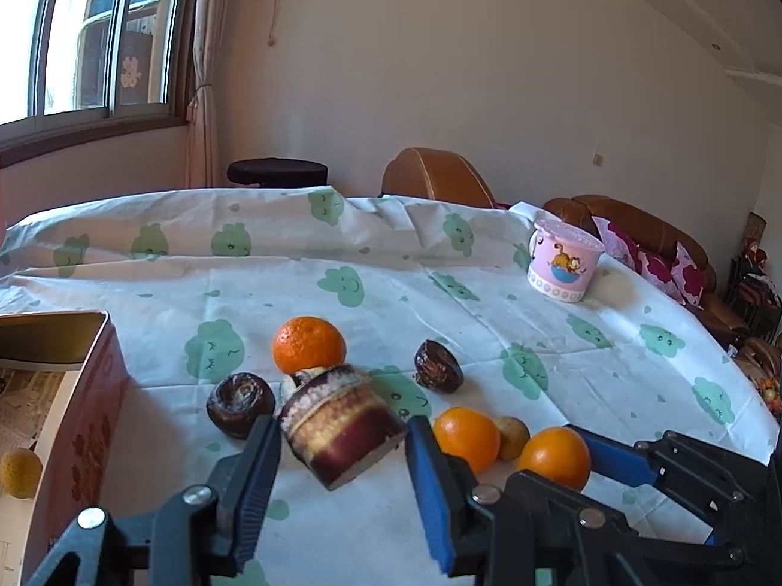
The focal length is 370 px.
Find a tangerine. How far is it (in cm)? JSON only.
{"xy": [304, 343], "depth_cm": 22.1}
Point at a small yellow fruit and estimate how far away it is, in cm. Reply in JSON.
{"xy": [514, 432], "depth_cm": 18.6}
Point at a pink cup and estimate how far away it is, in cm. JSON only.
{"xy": [563, 251], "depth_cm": 38.0}
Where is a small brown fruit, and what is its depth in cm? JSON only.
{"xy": [437, 367], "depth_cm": 22.7}
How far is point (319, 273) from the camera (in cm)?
36.7
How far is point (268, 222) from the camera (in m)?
0.39
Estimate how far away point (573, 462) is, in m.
0.12
